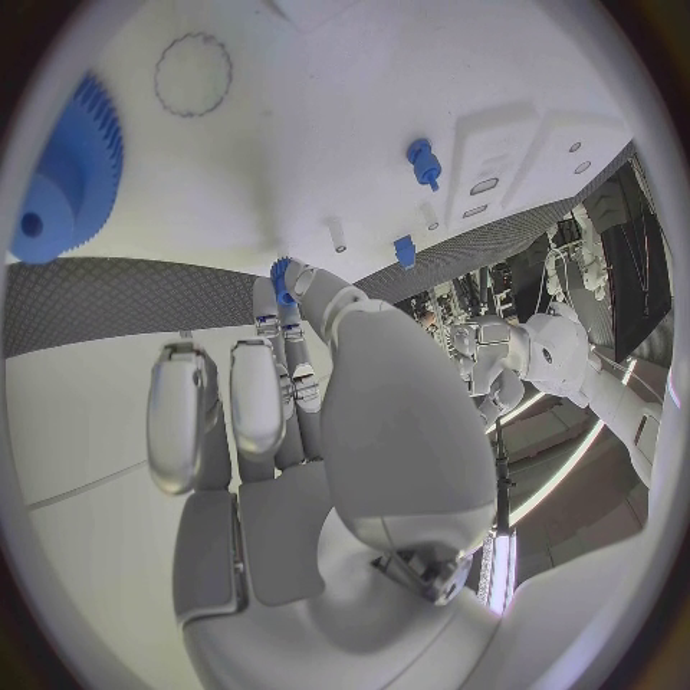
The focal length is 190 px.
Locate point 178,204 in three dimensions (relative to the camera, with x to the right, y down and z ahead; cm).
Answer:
(-7.4, -5.2, 6.3)

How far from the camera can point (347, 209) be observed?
0.384 ft

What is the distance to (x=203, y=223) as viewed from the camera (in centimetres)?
8.2

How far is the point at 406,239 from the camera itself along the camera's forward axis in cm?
17.7

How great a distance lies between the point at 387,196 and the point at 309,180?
2.22 inches

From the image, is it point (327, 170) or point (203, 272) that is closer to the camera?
point (327, 170)

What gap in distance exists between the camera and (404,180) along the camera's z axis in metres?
0.101

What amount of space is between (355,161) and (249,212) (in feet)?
0.198

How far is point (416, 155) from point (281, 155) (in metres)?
0.067

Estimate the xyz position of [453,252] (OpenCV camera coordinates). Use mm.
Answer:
(192, -125, 278)

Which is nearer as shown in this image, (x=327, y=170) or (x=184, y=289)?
(x=327, y=170)

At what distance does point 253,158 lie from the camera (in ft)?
0.204

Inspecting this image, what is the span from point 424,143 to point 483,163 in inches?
1.89

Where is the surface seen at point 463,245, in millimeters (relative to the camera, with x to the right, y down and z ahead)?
(198, -127, 255)

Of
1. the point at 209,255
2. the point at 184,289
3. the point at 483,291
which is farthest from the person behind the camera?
the point at 483,291

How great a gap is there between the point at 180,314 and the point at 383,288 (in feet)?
1.083

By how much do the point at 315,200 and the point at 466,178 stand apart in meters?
0.101

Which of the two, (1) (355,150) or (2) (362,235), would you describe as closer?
(1) (355,150)

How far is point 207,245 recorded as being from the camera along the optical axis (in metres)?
0.100

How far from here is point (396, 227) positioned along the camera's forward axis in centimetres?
15.8

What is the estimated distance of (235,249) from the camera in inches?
4.61

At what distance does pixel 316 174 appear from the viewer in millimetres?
83

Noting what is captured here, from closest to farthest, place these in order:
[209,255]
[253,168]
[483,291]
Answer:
[253,168] < [209,255] < [483,291]
